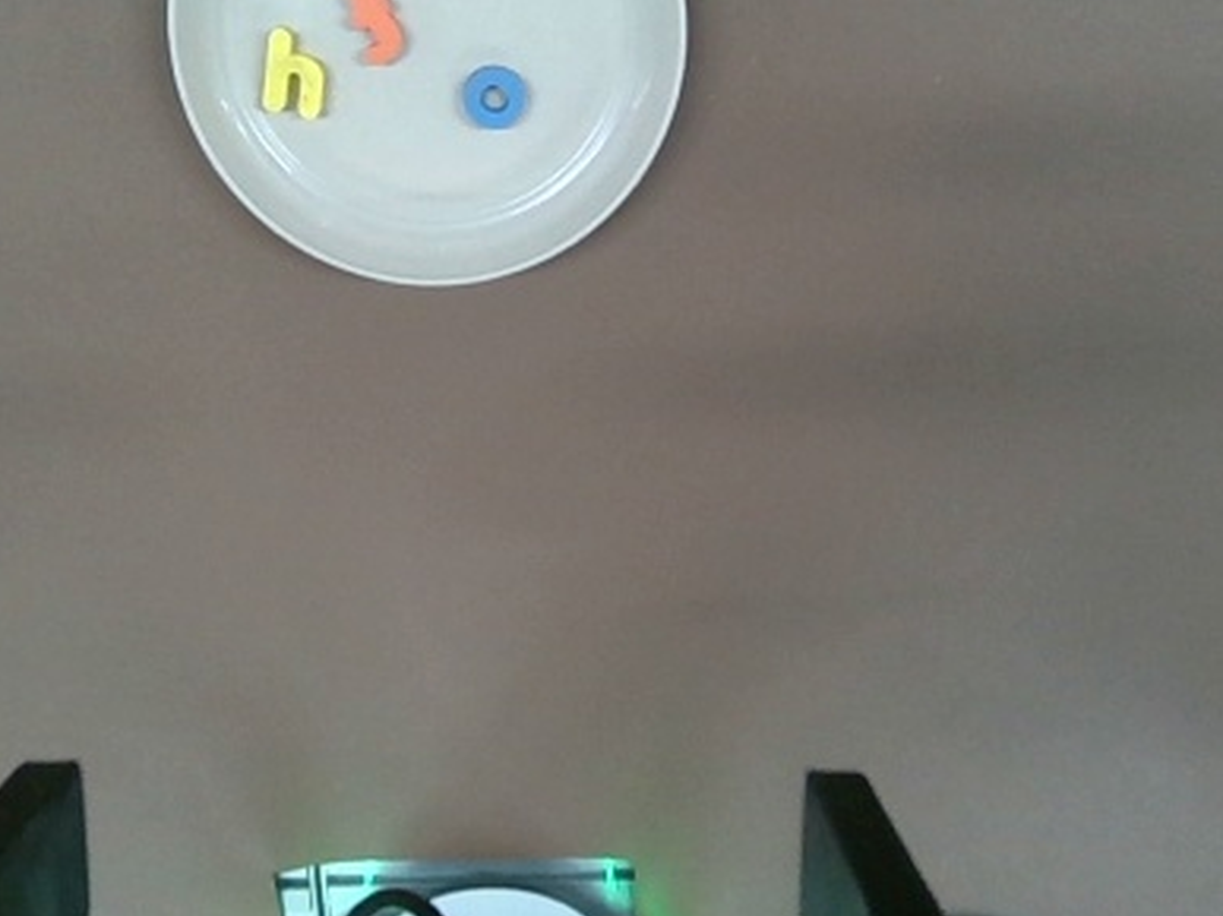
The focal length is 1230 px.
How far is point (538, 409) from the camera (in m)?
0.559
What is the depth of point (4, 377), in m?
0.545
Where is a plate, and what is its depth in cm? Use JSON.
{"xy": [434, 23], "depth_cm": 48.6}
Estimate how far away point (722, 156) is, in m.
0.514
